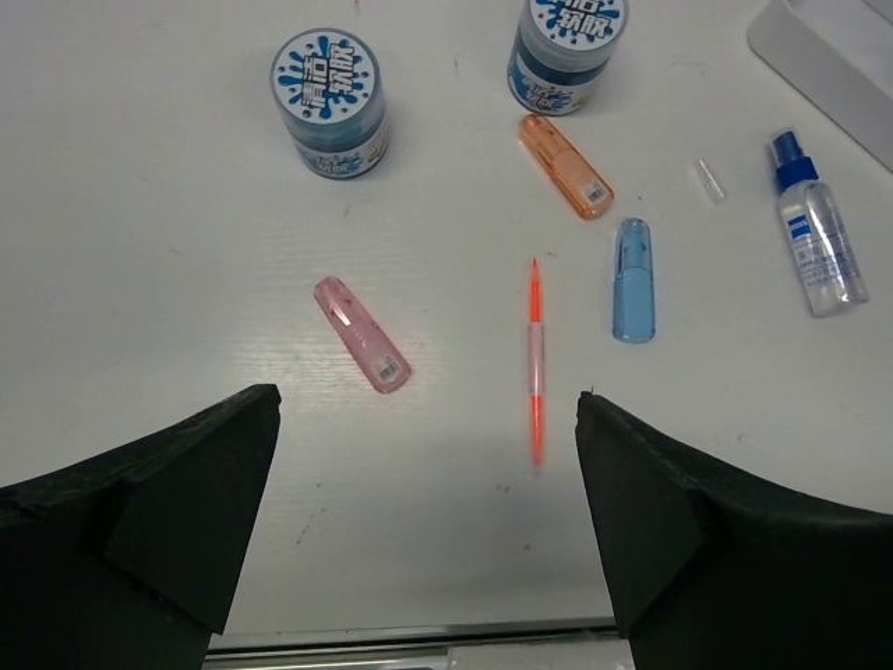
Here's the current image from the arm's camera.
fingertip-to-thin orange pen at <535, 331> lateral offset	Right: 6.3 centimetres
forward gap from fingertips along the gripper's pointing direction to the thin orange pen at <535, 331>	15.5 centimetres
